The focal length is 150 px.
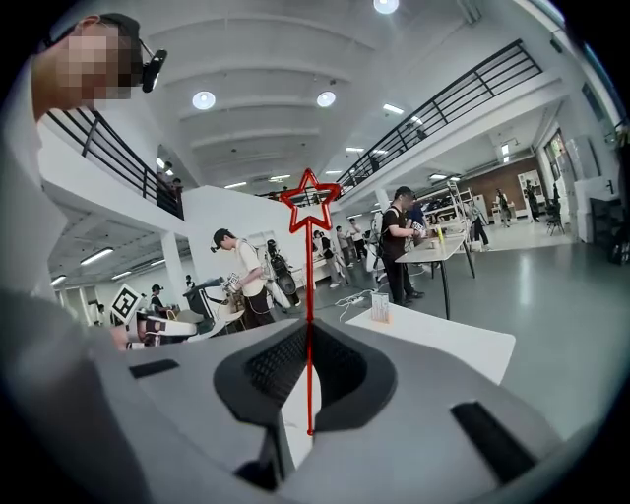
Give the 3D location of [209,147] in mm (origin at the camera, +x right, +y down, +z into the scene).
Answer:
(-4102, -3988, 4446)

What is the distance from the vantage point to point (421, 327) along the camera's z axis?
1.662 feet

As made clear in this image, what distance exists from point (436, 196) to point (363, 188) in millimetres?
2521

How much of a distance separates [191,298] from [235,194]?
294.4cm

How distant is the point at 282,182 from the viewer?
7900 millimetres

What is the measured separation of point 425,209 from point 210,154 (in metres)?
7.933

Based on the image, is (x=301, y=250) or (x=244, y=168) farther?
(x=244, y=168)

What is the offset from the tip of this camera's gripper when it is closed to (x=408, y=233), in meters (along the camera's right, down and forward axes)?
(1.118, -0.228, 1.471)

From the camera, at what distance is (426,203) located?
3.356m

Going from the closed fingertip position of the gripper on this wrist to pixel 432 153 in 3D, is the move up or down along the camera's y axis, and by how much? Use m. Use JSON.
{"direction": "up", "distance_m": 2.223}

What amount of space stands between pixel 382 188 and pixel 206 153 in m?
6.873

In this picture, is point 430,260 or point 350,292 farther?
point 350,292

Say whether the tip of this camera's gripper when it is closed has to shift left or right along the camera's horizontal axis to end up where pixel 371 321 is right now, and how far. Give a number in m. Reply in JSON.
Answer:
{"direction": "right", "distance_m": 0.305}

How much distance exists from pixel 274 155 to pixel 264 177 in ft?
5.219

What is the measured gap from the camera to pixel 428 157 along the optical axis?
8.588 ft

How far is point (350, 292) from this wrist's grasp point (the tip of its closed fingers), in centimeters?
311.2

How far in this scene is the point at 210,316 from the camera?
225.8 cm

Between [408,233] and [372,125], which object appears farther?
[372,125]

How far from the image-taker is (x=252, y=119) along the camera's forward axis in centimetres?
411.0

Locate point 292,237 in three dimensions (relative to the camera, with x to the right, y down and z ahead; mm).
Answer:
(-592, -309, 4181)

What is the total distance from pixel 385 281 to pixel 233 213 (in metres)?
4.128

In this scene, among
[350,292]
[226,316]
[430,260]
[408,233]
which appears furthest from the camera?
[350,292]

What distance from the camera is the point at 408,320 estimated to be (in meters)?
0.589

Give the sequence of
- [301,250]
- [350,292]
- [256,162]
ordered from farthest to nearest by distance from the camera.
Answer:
[256,162], [301,250], [350,292]

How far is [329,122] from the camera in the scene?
5101 millimetres

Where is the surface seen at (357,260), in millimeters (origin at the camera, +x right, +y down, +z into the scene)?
(1731, 463, 5682)

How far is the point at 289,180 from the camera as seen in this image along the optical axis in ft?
26.382
